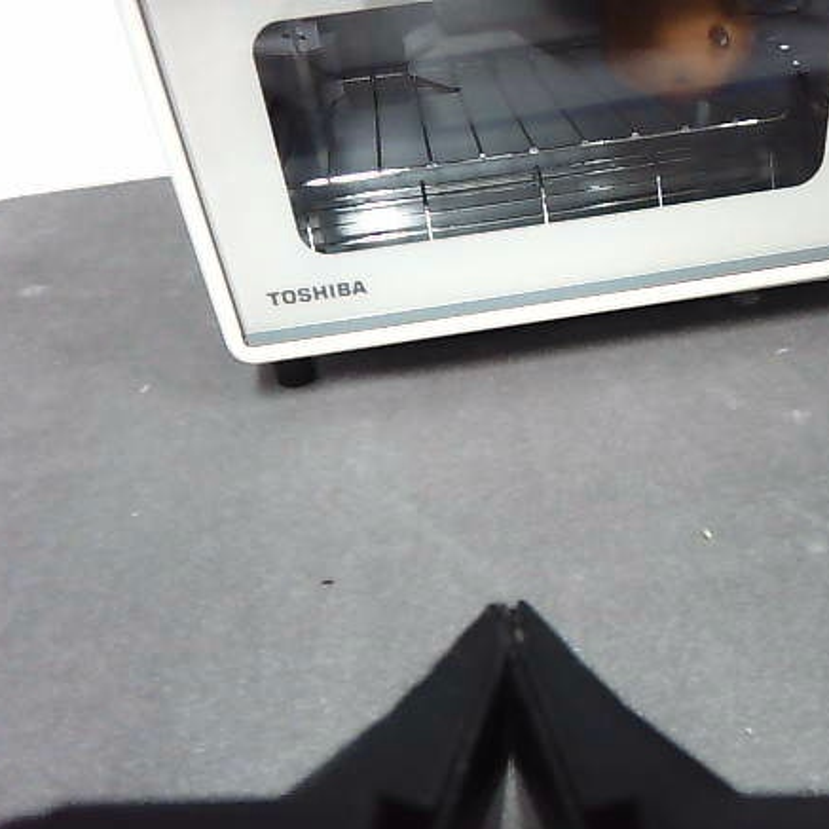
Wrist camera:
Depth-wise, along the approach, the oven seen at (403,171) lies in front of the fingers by 26 centimetres.
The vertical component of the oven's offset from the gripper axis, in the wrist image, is 6 centimetres up.
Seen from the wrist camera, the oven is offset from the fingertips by 4 centimetres left.
